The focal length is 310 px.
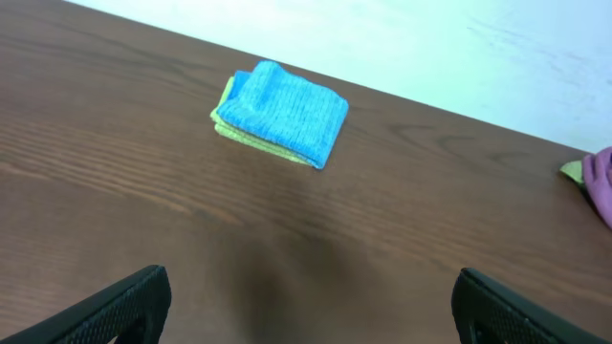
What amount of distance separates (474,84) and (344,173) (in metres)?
0.36

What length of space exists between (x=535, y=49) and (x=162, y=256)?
68.4 cm

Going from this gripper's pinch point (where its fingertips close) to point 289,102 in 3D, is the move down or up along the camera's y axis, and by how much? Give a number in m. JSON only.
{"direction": "up", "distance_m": 0.130}

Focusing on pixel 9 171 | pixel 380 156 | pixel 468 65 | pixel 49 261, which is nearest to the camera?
pixel 49 261

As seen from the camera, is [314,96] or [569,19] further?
[569,19]

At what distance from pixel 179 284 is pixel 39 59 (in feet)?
1.31

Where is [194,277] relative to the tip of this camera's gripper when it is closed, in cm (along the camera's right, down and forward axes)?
(-11.5, 7.3, 21.9)

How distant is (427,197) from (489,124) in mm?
290

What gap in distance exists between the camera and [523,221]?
48.3 cm

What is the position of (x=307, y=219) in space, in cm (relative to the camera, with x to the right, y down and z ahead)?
(-0.1, 5.8, 39.0)

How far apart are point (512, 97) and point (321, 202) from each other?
48.6 cm

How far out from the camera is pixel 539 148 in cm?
62.6

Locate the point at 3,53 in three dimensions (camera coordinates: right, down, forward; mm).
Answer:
(-426, -166, 431)

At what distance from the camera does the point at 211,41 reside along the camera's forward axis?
1.915 ft

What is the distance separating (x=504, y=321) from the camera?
2.80 inches

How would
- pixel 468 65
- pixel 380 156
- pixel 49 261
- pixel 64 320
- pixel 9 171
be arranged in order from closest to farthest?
pixel 64 320
pixel 49 261
pixel 9 171
pixel 380 156
pixel 468 65

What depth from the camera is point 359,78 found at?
0.62 metres

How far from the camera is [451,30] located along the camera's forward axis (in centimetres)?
54.7

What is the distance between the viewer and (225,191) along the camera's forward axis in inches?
15.11

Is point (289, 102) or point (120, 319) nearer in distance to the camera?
point (120, 319)

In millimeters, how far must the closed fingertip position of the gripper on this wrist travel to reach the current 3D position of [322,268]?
272

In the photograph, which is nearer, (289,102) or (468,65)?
(289,102)

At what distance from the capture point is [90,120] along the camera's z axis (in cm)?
39.9

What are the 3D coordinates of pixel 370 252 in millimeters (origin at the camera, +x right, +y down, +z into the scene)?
(77, 99, 383)

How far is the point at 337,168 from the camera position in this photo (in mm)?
454

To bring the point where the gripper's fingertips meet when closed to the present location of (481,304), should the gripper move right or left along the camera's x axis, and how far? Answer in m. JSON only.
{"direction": "right", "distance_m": 0.046}

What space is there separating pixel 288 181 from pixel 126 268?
208mm
